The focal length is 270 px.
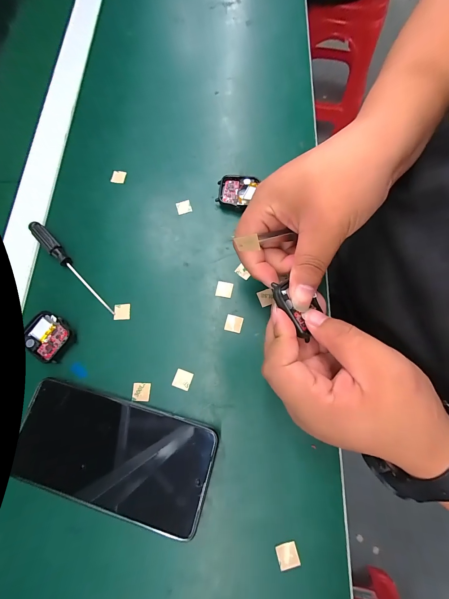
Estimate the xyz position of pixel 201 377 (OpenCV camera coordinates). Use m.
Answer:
(-0.021, 0.070, 0.239)

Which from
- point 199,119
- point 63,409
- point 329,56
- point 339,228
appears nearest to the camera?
point 339,228

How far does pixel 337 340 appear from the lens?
174 mm

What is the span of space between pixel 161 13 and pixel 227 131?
232mm

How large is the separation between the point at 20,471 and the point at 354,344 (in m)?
0.27

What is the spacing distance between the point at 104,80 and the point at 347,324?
1.407ft

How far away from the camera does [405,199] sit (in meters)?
0.22

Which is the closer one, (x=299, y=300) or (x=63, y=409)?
(x=299, y=300)

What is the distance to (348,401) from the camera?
15.8cm

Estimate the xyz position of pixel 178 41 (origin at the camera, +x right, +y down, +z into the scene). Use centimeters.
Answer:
(-6.2, -35.0, 36.3)

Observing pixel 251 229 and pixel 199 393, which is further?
pixel 199 393

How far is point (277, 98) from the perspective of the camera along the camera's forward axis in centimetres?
33.3

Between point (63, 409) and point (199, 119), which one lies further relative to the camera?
point (199, 119)

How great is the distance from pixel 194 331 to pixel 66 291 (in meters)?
0.14

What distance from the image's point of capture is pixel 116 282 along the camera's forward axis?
0.27 meters

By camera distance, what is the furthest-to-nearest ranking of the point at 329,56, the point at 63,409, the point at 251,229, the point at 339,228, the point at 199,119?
the point at 329,56 → the point at 199,119 → the point at 63,409 → the point at 251,229 → the point at 339,228

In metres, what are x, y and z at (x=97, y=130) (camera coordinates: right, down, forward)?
(-0.155, -0.207, 0.327)

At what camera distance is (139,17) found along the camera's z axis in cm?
37.9

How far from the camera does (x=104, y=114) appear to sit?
0.34 m

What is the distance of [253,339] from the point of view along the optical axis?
24.6 cm

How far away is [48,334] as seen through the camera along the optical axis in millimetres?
247

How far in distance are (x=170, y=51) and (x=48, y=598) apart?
57.8 centimetres

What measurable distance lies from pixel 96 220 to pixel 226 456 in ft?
0.87
